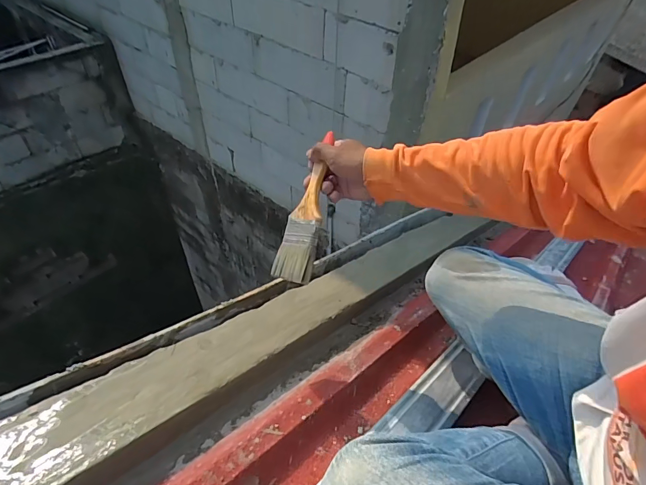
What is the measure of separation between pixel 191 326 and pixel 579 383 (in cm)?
50.0

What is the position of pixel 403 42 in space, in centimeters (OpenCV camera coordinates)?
(29.4, -73.2, 143.0)

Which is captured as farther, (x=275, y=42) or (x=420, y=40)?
(x=275, y=42)

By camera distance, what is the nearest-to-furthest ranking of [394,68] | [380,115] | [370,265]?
[370,265], [394,68], [380,115]

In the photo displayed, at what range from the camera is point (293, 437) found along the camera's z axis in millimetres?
473

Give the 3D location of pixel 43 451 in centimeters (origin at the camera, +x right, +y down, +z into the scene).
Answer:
(-27.5, 20.5, 37.4)

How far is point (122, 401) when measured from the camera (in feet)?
1.419

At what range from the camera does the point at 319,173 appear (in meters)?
0.522

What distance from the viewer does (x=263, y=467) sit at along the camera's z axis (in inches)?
17.35

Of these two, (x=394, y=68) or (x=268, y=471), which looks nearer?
(x=268, y=471)

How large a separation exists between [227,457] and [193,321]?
19.9cm

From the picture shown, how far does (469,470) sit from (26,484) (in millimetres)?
408

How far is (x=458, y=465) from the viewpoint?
36.7 centimetres

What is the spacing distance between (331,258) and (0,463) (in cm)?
56.8

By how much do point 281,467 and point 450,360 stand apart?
1.102 ft

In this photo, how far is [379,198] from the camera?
0.510 m

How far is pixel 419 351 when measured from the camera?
709 mm

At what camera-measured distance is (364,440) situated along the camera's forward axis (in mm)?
379

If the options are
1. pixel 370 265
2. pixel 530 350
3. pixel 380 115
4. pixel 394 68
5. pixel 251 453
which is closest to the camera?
pixel 251 453

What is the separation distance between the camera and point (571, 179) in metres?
0.335

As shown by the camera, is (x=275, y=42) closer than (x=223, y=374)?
No

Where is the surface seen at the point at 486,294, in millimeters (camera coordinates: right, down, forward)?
(225, 72, 534)

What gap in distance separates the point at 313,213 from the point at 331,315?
8.05 inches
